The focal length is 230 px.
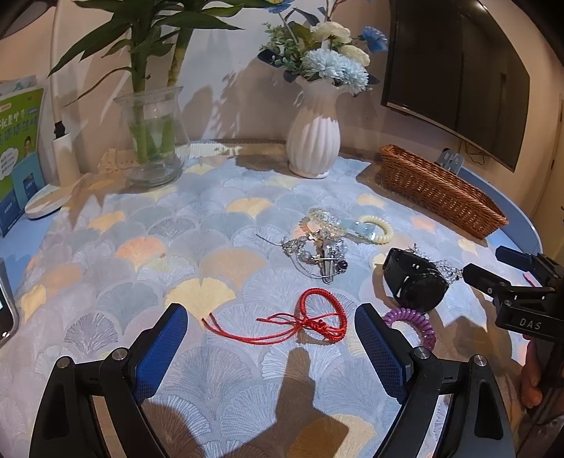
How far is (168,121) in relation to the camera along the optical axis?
29.0cm

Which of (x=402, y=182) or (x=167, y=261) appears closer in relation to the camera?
(x=167, y=261)

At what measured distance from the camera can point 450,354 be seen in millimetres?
138

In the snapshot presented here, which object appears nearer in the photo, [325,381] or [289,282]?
[325,381]

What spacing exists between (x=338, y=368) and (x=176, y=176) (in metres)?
0.36

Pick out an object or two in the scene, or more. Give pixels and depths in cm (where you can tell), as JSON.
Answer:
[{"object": "cream coil band", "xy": [377, 227]}, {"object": "purple coil band", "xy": [414, 323]}, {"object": "black watch", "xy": [417, 282], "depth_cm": 16.6}, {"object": "white ribbed vase", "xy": [314, 138], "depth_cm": 34.1}, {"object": "red cord bracelet", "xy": [314, 319]}]

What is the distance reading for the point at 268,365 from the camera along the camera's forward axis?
13.2cm

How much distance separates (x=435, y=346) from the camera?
147 mm

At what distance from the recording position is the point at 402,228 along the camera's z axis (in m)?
0.29

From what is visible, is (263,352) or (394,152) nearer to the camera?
(263,352)

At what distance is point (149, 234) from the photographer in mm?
225

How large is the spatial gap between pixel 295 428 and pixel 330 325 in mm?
85

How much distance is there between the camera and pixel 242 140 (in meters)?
0.44

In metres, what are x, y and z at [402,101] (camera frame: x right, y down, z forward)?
(0.244, -0.262, 0.361)

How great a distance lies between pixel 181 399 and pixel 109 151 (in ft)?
1.50

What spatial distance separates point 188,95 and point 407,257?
1.465ft

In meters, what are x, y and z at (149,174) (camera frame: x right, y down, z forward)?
(-0.207, -0.089, 0.308)

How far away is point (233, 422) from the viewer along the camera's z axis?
0.315 ft
